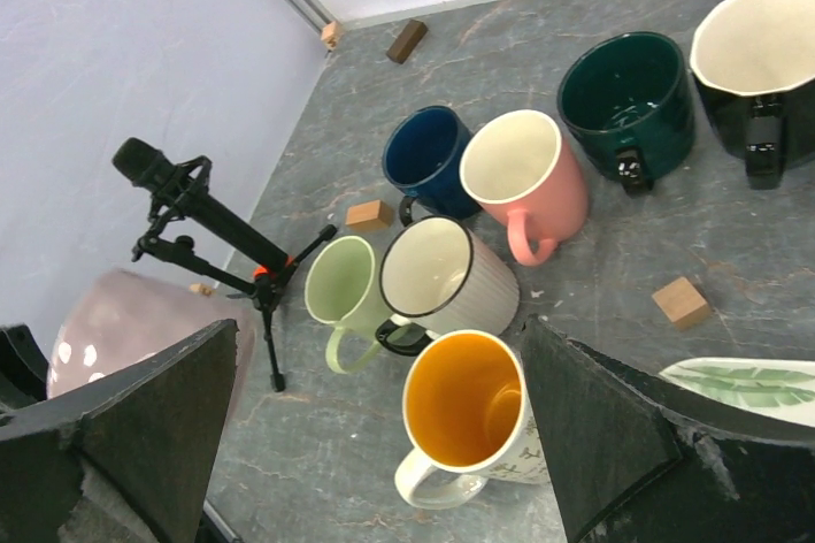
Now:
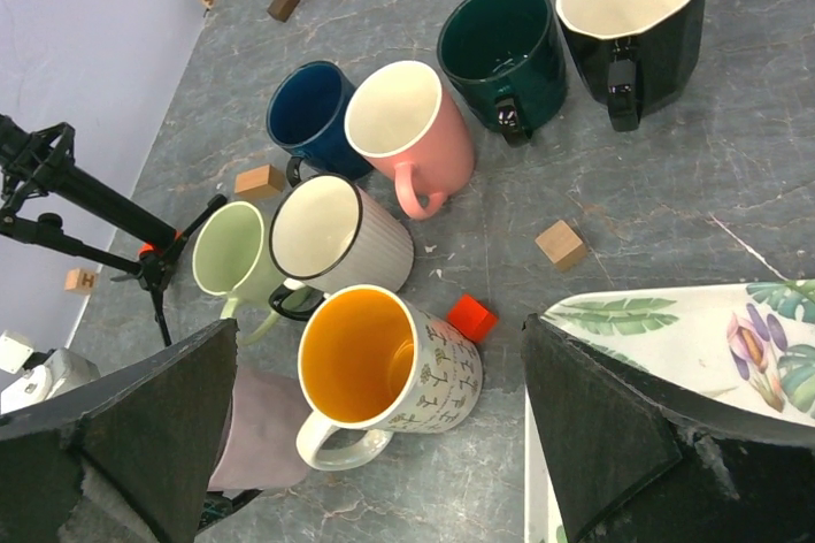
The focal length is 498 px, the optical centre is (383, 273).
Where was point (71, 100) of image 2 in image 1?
[207, 132]
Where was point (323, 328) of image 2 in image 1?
[429, 368]
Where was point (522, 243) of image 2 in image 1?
[636, 296]
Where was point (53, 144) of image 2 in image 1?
[193, 174]
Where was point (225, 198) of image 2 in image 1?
[336, 229]
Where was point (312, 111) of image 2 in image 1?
[426, 152]
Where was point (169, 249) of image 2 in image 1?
[281, 273]
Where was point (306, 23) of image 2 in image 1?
[422, 65]
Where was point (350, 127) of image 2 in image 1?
[465, 172]
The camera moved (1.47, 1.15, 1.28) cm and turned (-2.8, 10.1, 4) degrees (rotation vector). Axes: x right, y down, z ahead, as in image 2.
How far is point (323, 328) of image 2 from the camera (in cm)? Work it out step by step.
Match in image 1: (429, 368)
Lens distortion: small
Corrected for the turn = (429, 368) rotated by (2.8, -10.1, -4) degrees = (347, 342)
Disparity in x = 347 - 323 = 24 px
Pixels from centre = 347 - 383 = -36 px
Depth = (focal length × move right - pixels from centre × move ahead) / disparity = (498 × 1.47 - (-36) × 1.28) / 24 = (732.06 - (-46.08)) / 24 = 778.14 / 24 = 32.4 cm
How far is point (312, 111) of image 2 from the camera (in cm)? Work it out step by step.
Match in image 1: (426, 152)
Lens distortion: small
Corrected for the turn = (426, 152) rotated by (2.8, -10.1, -4) degrees = (328, 126)
Disparity in x = 328 - 312 = 16 px
Pixels from centre = 328 - 383 = -55 px
Depth = (focal length × move right - pixels from centre × move ahead) / disparity = (498 × 1.47 - (-55) × 1.28) / 16 = (732.06 - (-70.4)) / 16 = 802.46 / 16 = 50.2 cm
